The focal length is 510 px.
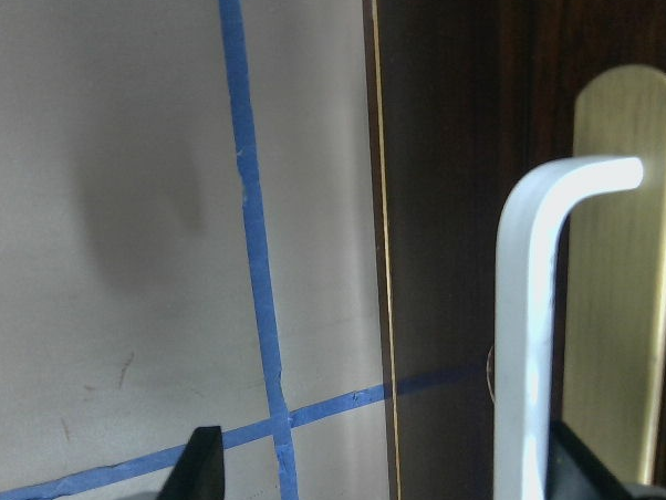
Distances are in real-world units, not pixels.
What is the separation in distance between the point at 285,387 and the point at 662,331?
0.642 ft

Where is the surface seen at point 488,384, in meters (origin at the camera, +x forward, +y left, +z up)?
(0.197, -0.060, -0.052)

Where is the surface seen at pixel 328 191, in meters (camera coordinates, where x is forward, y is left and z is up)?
(0.262, 0.003, 0.030)

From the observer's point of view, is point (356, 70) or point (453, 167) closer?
point (453, 167)

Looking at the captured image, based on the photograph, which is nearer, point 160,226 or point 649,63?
point 649,63

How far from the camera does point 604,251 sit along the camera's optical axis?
12.9 centimetres

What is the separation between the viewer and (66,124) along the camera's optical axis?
21.4 centimetres

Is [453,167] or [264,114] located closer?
[453,167]

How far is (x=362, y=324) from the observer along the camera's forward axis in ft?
0.937

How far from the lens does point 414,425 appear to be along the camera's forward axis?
270 millimetres

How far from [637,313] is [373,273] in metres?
0.167

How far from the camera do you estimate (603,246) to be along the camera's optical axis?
0.129 meters

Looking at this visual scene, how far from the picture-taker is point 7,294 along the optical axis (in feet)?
0.718

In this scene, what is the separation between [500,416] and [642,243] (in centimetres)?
5.5

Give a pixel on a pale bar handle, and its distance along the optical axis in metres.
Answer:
[528,350], 0.121 metres

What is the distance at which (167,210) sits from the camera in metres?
0.236

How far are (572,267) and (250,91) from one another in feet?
0.536

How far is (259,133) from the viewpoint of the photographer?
0.800 ft
